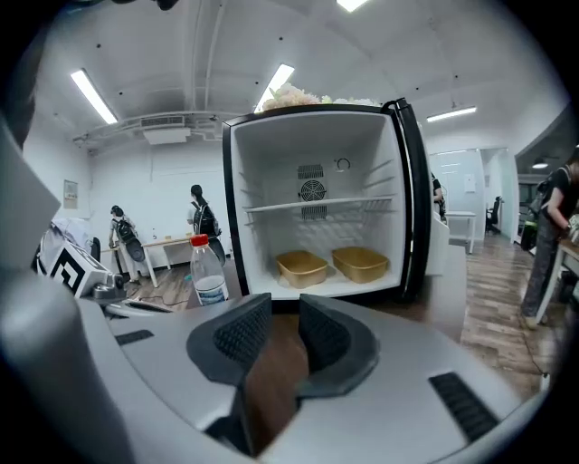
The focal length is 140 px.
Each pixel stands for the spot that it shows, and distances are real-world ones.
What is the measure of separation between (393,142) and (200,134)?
3.614 m

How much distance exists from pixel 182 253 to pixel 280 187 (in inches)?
127.63

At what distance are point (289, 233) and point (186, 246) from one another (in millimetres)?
3150

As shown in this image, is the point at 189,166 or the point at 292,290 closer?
the point at 292,290

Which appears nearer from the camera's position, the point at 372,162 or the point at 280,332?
the point at 280,332

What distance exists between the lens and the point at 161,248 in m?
2.307

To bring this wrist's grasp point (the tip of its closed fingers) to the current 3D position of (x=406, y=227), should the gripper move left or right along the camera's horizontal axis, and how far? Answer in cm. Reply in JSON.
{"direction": "right", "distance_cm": 28.0}

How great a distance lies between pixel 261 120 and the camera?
0.254 meters

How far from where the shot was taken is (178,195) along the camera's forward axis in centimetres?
250.8

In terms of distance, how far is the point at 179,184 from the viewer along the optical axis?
2.497 meters

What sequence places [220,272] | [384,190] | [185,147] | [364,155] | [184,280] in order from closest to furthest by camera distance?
1. [220,272]
2. [384,190]
3. [364,155]
4. [184,280]
5. [185,147]

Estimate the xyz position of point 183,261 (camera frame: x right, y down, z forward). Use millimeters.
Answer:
(-2383, 752, 2618)

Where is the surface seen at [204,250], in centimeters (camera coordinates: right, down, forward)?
(-15.9, 4.2, 23.3)

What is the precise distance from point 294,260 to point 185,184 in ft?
10.857

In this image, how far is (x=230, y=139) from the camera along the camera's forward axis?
0.872 feet

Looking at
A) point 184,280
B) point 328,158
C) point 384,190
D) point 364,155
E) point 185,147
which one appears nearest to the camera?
point 384,190

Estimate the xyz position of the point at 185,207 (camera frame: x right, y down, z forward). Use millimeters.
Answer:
(-2264, -453, 2603)

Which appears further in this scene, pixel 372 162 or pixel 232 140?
pixel 372 162

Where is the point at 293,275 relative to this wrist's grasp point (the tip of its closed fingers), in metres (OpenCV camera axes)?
(0.021, 0.062, 0.220)

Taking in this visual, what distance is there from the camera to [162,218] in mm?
2349

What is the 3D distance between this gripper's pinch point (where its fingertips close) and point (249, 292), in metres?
0.244

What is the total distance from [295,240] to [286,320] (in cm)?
27.1

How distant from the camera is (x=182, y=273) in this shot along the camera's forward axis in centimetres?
229.2

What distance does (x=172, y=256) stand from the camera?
2479 mm

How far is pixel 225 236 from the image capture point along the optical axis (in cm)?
307.6

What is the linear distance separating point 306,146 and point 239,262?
372 millimetres

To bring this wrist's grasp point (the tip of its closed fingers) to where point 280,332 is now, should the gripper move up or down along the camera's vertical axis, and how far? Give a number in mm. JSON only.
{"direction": "down", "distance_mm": 174}
